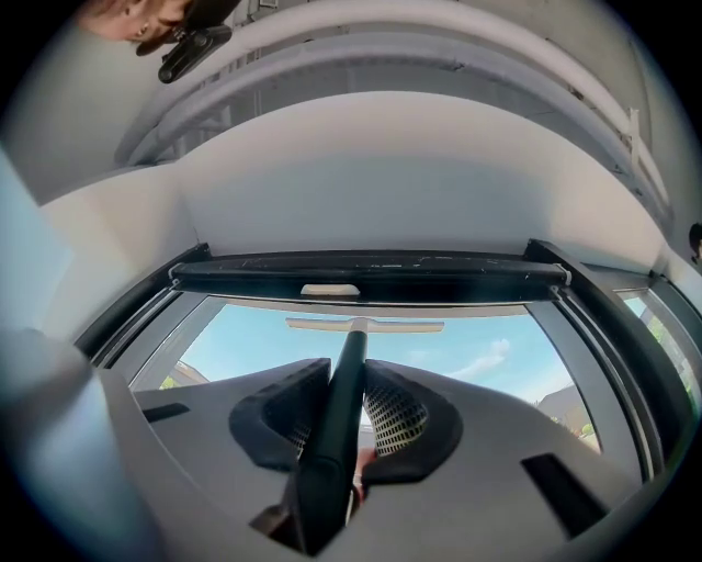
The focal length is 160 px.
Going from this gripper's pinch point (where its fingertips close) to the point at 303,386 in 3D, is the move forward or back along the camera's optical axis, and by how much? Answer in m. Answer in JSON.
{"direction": "back", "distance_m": 0.032}

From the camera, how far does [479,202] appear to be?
0.260 metres

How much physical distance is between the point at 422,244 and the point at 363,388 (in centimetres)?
31.2

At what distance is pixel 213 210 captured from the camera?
0.344 meters

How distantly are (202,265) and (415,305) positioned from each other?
407 millimetres

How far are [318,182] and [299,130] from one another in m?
0.106

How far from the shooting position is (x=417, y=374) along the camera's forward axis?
0.077 m

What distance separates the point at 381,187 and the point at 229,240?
1.327 ft

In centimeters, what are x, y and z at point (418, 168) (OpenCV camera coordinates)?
(12.5, -19.5, 25.1)

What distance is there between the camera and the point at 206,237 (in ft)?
1.299

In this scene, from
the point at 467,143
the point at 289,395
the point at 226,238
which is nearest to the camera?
the point at 289,395

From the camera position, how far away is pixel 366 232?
0.335m

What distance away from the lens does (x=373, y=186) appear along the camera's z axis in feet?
0.923

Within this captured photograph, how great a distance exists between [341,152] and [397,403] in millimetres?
342

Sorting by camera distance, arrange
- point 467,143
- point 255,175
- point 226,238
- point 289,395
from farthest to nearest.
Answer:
point 226,238, point 255,175, point 467,143, point 289,395

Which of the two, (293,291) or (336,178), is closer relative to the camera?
(293,291)

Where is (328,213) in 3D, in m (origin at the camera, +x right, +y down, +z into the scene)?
(-0.039, -0.131, 0.323)

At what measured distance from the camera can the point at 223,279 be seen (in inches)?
10.05

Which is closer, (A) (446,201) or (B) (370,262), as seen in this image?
(B) (370,262)

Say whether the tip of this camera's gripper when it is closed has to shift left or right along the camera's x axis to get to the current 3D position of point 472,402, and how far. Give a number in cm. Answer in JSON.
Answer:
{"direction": "right", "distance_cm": 5.8}

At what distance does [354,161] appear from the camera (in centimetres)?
26.1

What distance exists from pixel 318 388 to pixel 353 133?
1.137ft

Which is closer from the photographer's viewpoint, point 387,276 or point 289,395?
point 289,395

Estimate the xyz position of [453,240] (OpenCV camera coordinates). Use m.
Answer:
(0.226, -0.079, 0.315)

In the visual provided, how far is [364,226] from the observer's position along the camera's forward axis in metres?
0.329

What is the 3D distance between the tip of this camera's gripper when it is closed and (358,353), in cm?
1.8

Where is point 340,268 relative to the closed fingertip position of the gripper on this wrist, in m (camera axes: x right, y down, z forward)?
(-0.003, -0.066, 0.119)
